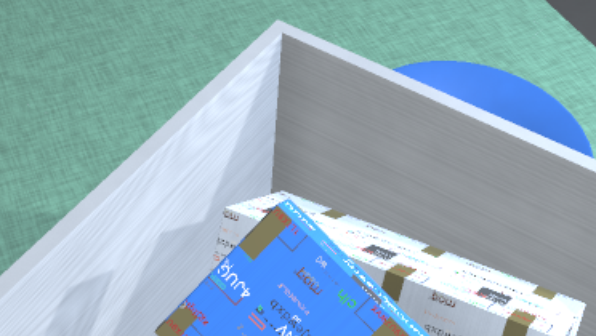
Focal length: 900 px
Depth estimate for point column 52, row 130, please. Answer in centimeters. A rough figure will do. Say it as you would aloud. Eighty-one centimetres
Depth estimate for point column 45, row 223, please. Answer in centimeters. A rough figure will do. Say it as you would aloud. Seventy-four centimetres
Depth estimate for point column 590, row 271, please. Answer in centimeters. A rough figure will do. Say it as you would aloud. Fifty-six centimetres
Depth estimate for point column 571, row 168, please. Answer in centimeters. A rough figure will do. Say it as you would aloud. Fifty-two centimetres
